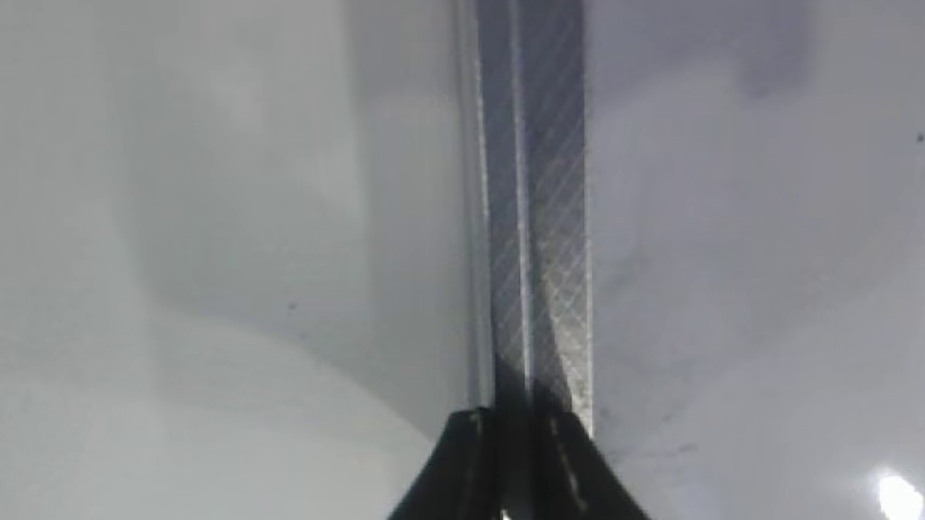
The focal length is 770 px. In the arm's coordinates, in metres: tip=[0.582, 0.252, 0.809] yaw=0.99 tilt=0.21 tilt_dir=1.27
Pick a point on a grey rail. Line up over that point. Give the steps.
Grey rail: pixel (539, 230)
Spot straight below the gripper: (512, 462)
Gap right in the image ≈ 0.003 m
Gap up in the image ≈ 0.039 m
Image right, in the arm's axes = (cos(yaw), sin(yaw)) = (cos(0.99), sin(0.99)) = (0.549, 0.836)
Image up, in the arm's axes = (-sin(yaw), cos(yaw)) = (-0.836, 0.549)
Move = gap right · image right + gap up · image up = 0.003 · (0.549, 0.836) + 0.039 · (-0.836, 0.549) = (-0.031, 0.024) m
New position = tip + move = (0.582, 0.252) + (-0.031, 0.024) = (0.551, 0.276) m
Length of the move = √((-0.031)² + 0.024²) = 0.039 m
Lined up before the move (within 0.02 m)? 0.039 ≥ 0.02, so no
